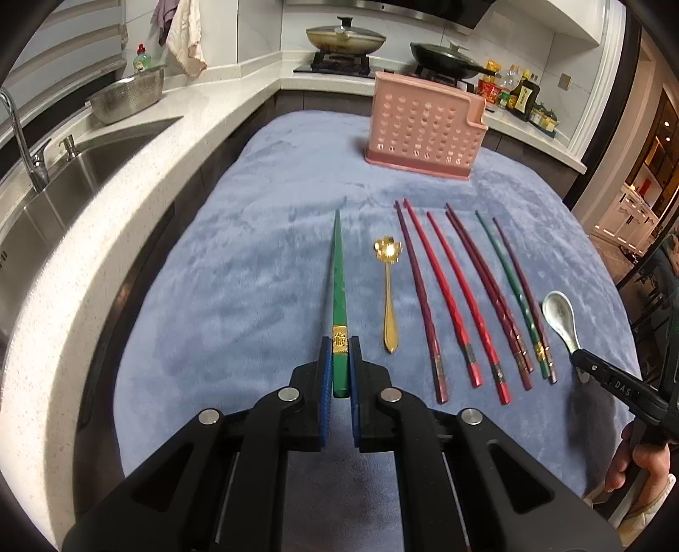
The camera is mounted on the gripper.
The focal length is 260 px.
Query: Pick the nearer of the gold flower-bowl spoon near (388, 292) and the point at (239, 221).
Result: The gold flower-bowl spoon near (388, 292) is closer to the camera.
Query: Need depth of the point at (449, 188) from the camera. (Unit: cm)
Result: 36.3 cm.
Query: For this image, determine the depth of the point at (226, 394). (Unit: cm)
Result: About 16.6 cm from the camera.
Query: Do you think the blue cloth near (254, 254) or the pink perforated utensil holder near (424, 122) is closer to the camera?
Result: The blue cloth is in front.
Query: Please verify whether the lens is less than 30 cm from the point at (289, 130).
Result: nope
Query: How far is the point at (528, 291) from me, looking through this camera? (Unit: cm)
Result: About 25.0 cm.
